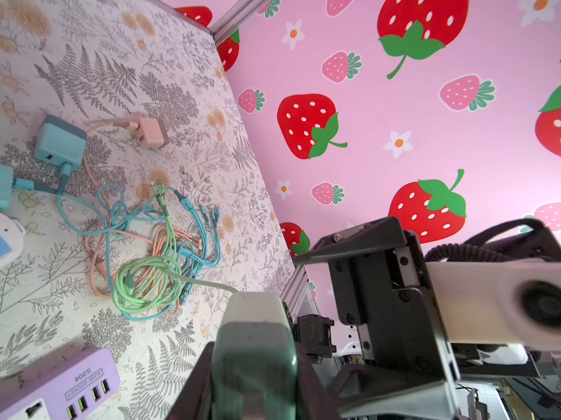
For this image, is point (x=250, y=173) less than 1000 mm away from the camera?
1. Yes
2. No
1
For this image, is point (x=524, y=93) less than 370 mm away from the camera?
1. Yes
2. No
2
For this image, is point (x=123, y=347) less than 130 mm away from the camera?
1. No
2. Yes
1
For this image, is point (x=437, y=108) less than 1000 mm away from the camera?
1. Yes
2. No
1
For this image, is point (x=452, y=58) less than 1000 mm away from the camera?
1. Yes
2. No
1
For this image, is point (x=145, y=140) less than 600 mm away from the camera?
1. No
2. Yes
2
